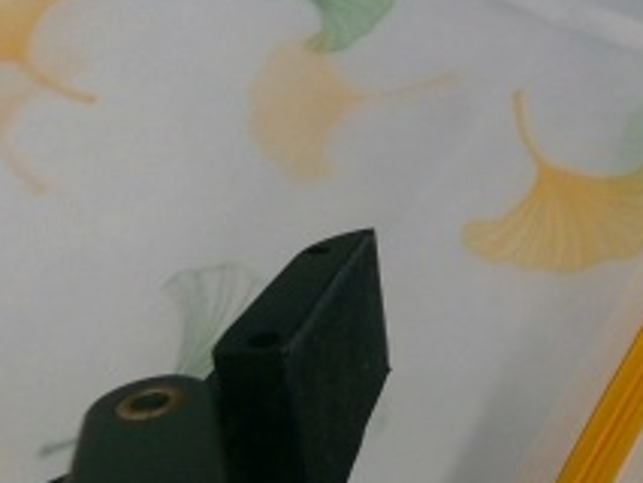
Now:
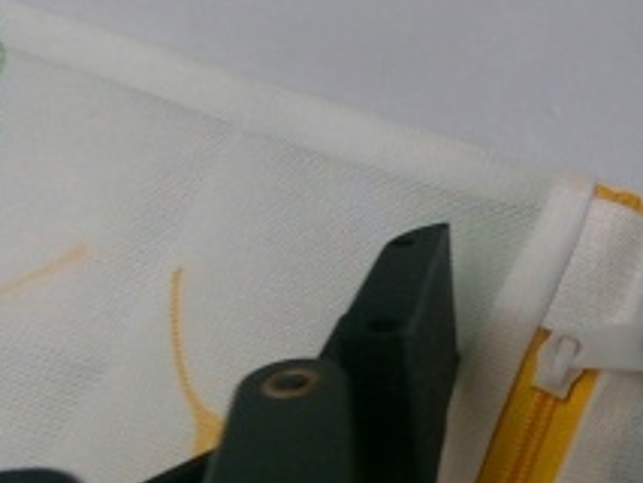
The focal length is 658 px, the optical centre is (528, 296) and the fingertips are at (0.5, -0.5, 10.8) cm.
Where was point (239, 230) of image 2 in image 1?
[557, 76]
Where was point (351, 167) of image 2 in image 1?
[626, 54]
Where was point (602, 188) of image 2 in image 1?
out of view
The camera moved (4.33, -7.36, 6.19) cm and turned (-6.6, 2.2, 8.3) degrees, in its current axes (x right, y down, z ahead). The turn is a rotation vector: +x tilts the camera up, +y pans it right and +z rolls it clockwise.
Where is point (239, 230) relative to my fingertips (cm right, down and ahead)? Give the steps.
Same point in image 1: (557, 76)
Lens distortion: small
Corrected for the turn = (557, 76) rotated by (6.6, -2.2, -8.3) degrees = (493, -12)
Shift in x = 493 − 239 = 254 px
Pixels from centre = 493 − 528 = -35 px
Depth = (focal length × move right − pixels from centre × move ahead) / shift = (658 × 4.33 − (-35) × 6.19) / 254 = (2849.14 − (-216.65)) / 254 = 3065.79 / 254 = 12.1 cm
Right of the camera = (x − centre x) × depth / focal length = (239 − 528) × 12.1 / 658 = -5.3 cm
Down from the camera = (y − centre y) × depth / focal length = (230 − 296) × 12.1 / 658 = -1.2 cm
From the fingertips = (right, down, depth) − fingertips = (-5.3, -1.2, 12.1) − (0.5, -0.5, 10.8) = (-5.8, -0.7, 1.3) cm
Is that point where the fingertips would close? no
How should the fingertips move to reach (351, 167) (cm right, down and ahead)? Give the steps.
Same point in image 1: (626, 54)
Lens distortion: small
Corrected for the turn = (626, 54) rotated by (6.6, -2.2, -8.3) degrees = (562, -45)
Shift in y = -45 − 167 = -212 px
Pixels from centre = -45 − 296 = -341 px
Depth = (focal length × move down − pixels from centre × move ahead) / shift = (658 × (-7.36) − (-341) × 6.19) / (-212) = (-4842.88 − (-2110.79)) / (-212) = -2732.09 / (-212) = 12.9 cm
Right of the camera = (x − centre x) × depth / focal length = (351 − 528) × 12.9 / 658 = -3.5 cm
Down from the camera = (y − centre y) × depth / focal length = (167 − 296) × 12.9 / 658 = -2.5 cm
From the fingertips = (right, down, depth) − fingertips = (-3.5, -2.5, 12.9) − (0.5, -0.5, 10.8) = (-4.0, -2.0, 2.1) cm
Is that point where the fingertips would close? no
